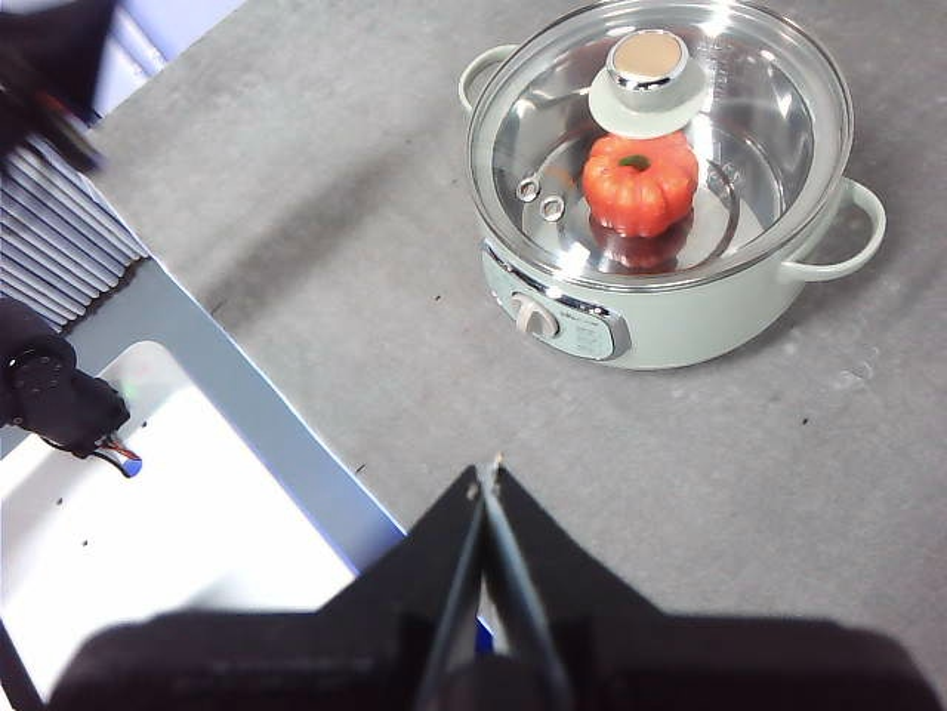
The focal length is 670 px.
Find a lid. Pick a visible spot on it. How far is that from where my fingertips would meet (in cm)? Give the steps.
Where the fingertips would meet: pixel (484, 482), depth ≈ 13.4 cm
Lid: pixel (770, 134), depth ≈ 46.6 cm
Forward = object depth - fingertip depth = 46.6 - 13.4 = 33.2 cm
Right of the fingertips ≈ 19.8 cm
Down from the fingertips ≈ -17.8 cm
Total distance = √(forward² + right² + down²) = √(33.2² + 19.8² + (-17.8)²) = 42.6 cm
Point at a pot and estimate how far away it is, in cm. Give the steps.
Position in the image: (696, 311)
Opposite edges: (482, 231), (853, 121)
Apparent size = √((853 - 482)² + (231 - 121)²) = 387 px
True size ≈ 23.0 cm
Distance = focal length × true size / apparent size = 670 × 23.0 / 387 = 39.8 cm
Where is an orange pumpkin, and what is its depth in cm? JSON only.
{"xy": [639, 181], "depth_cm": 45.0}
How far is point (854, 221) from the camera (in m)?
0.520
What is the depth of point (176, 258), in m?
0.649
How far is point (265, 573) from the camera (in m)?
0.500
